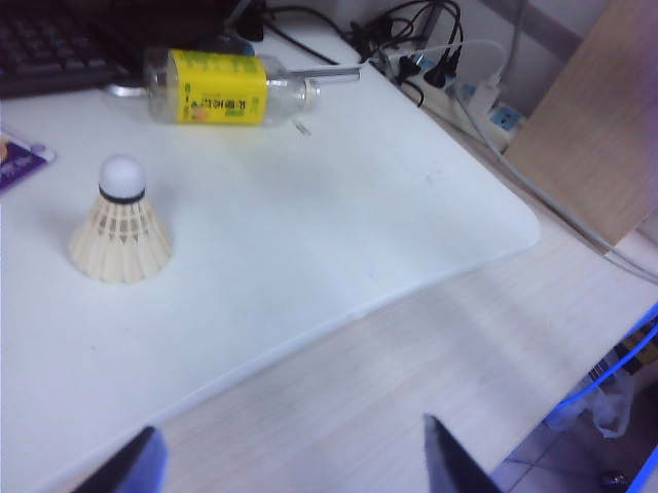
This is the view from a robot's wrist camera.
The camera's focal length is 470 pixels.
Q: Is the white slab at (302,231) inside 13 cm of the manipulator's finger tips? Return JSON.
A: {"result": false}
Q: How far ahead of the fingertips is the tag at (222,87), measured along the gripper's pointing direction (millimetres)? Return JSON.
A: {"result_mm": 385}
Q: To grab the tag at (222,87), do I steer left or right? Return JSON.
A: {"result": "left"}
